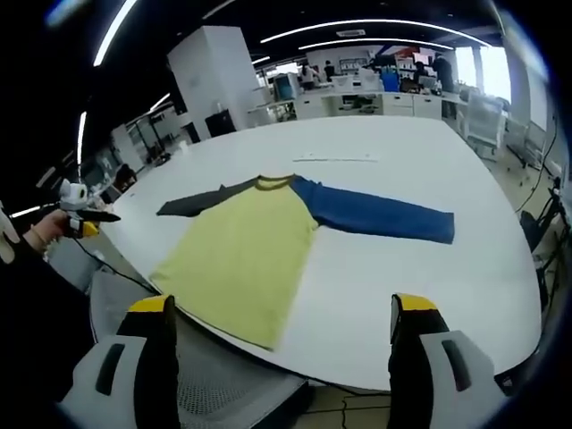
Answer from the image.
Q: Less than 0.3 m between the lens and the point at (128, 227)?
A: No.
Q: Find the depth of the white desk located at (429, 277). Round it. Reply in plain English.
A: That's 0.22 m.
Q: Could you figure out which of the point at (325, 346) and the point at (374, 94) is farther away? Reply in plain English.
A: That would be the point at (374, 94).
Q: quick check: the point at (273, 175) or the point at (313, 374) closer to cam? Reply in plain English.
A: The point at (313, 374), by the look of it.
